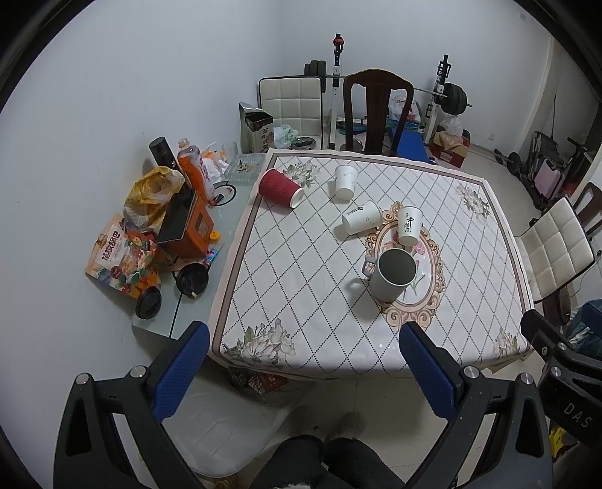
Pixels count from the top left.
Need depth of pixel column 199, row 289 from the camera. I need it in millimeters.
It's 519 mm away.
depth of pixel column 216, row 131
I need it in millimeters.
854 mm, roughly.
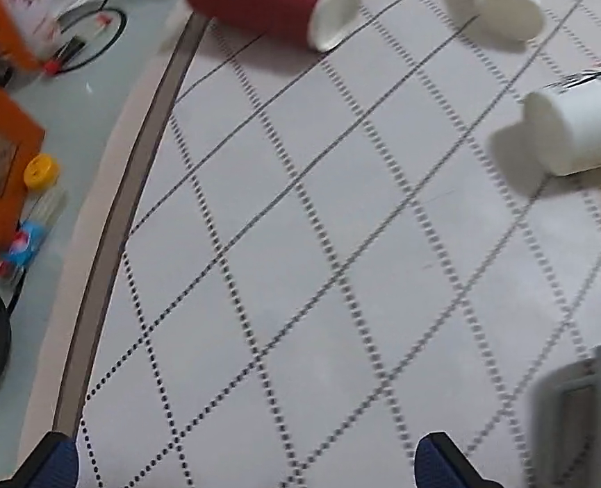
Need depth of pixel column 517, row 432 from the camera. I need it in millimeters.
It's 186 mm away.
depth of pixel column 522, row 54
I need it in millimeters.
279 mm, roughly.
